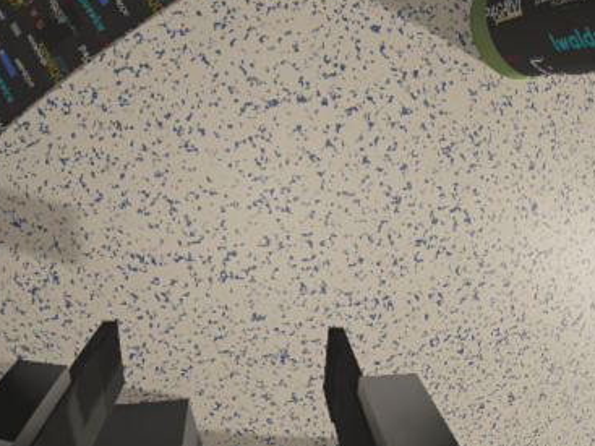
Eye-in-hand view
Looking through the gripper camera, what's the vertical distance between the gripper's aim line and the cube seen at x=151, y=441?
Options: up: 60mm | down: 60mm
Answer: down: 60mm
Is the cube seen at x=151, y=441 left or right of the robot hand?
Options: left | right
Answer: left
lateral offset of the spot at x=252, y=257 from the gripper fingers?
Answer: Right: 9mm
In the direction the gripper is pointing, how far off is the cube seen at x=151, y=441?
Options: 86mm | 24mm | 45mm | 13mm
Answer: 24mm
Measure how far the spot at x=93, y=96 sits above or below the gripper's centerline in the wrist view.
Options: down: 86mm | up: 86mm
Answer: up: 86mm
